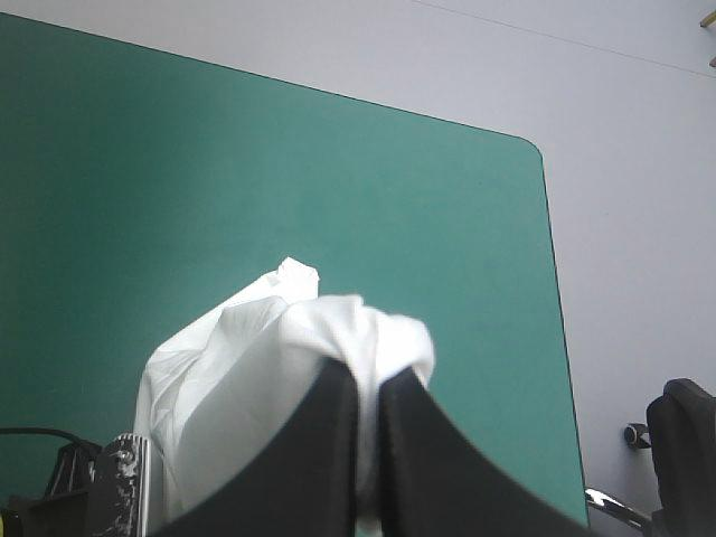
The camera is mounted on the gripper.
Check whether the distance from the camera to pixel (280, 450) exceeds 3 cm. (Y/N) Y
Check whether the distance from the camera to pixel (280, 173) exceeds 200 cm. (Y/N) N
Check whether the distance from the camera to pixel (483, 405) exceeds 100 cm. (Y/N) N
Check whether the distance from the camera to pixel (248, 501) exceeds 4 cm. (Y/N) Y
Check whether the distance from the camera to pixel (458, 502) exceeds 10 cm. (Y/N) N
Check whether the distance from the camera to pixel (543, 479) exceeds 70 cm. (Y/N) N
